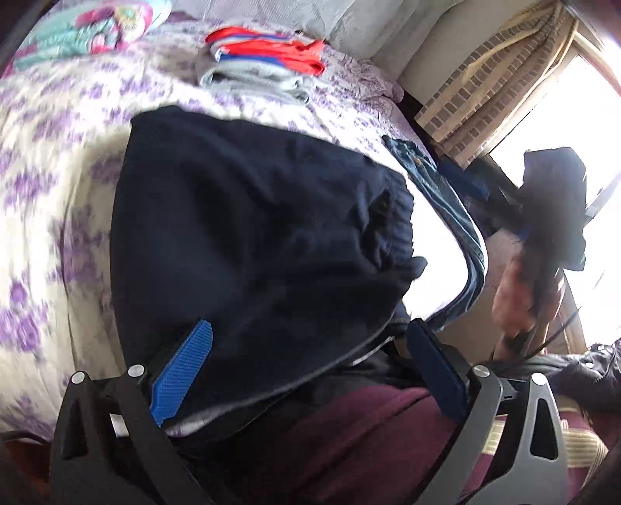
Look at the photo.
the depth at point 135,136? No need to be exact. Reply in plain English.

132 mm or so.

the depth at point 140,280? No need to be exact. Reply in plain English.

99 mm or so.

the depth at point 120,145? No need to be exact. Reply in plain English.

156 mm or so.

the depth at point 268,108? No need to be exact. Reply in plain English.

332 mm or so.

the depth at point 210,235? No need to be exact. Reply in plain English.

133 mm or so.

